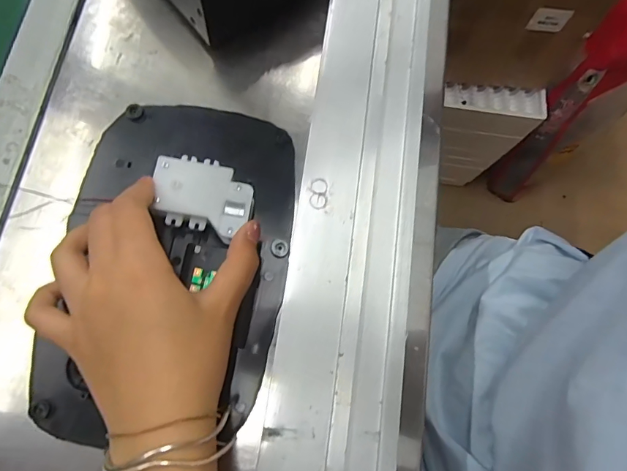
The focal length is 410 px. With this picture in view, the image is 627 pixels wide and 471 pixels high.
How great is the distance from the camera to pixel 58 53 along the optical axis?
317mm

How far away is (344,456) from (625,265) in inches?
6.93

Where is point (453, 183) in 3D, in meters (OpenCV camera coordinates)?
(0.375, -0.140, 1.123)

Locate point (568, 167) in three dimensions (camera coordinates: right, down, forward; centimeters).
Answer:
(64.4, -17.2, 106.3)

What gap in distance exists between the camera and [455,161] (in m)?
1.012

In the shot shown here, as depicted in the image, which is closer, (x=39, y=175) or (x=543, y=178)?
(x=39, y=175)

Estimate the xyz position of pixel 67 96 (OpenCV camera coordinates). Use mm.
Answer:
(-185, -104, 307)

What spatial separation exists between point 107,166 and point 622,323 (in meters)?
0.319

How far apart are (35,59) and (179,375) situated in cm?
27.4

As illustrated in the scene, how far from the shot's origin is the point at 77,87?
0.309 meters

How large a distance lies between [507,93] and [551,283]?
0.634 m

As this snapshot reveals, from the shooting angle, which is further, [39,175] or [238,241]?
[39,175]

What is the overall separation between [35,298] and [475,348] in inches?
12.66

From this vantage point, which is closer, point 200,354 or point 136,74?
point 200,354

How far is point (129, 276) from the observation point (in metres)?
0.199

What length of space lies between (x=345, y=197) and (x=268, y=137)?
0.249ft

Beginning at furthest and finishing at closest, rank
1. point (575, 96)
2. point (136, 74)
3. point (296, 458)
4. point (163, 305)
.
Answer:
point (575, 96) > point (136, 74) > point (296, 458) > point (163, 305)

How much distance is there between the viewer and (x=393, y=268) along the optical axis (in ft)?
0.853

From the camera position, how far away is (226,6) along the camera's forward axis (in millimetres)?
315

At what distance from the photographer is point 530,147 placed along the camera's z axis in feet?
3.219

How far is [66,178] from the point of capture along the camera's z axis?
0.282m

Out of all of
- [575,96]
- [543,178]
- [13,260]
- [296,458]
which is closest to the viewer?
[296,458]

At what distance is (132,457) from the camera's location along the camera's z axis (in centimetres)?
17.5
